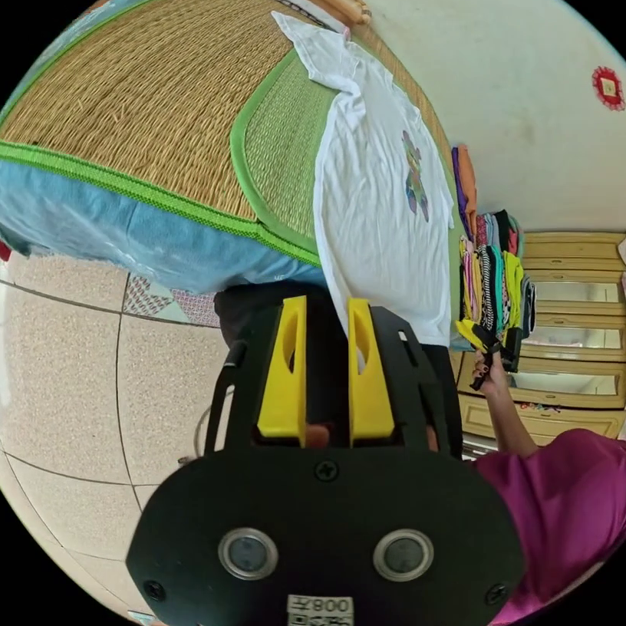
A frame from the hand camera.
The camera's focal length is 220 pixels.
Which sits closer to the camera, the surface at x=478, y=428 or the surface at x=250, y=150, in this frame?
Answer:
surface at x=250, y=150
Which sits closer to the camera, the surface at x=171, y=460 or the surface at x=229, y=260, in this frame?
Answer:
surface at x=229, y=260
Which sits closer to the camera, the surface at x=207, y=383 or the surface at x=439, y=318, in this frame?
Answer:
surface at x=439, y=318
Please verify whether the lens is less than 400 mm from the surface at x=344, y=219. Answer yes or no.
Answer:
Yes
